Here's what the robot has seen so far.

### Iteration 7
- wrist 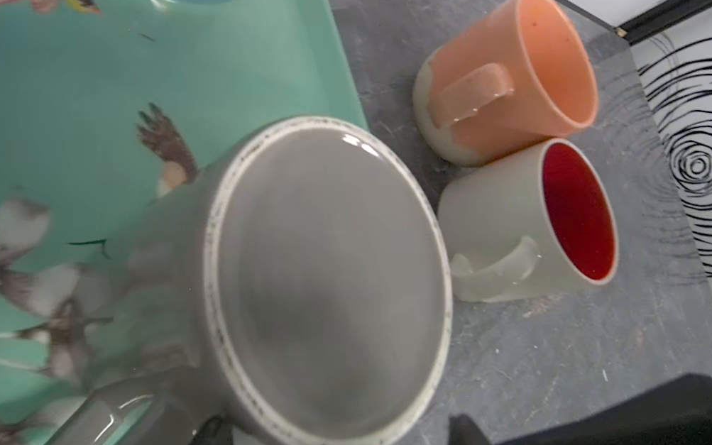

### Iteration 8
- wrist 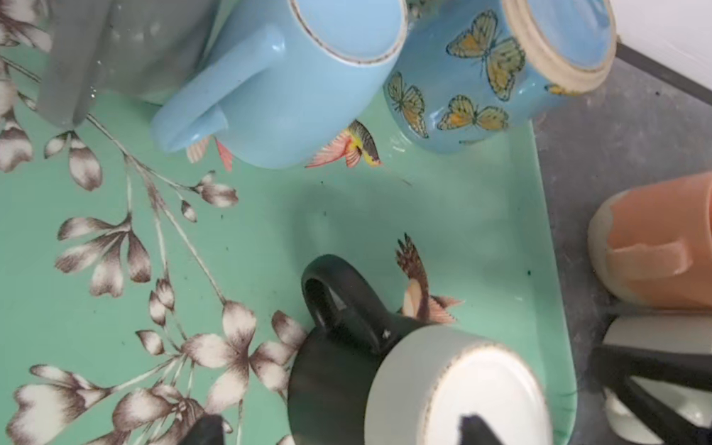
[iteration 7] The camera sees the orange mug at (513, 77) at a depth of 266 millimeters.
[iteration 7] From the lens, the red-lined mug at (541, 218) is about 259 millimeters away.
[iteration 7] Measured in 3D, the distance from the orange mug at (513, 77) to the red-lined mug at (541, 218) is 75 millimeters.
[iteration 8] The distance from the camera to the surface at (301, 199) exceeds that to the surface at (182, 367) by 41 millimeters.
